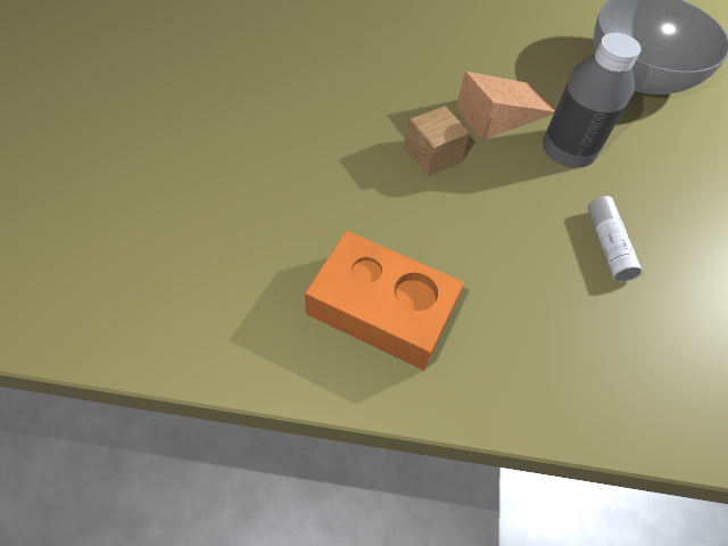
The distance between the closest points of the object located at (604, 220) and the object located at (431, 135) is 11.3cm.
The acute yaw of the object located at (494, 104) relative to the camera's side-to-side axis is 27°.
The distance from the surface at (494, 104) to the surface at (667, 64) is 23.6cm.
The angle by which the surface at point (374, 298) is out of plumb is 90°.
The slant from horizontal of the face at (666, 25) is 61°.
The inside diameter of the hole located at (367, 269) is 2.2cm.
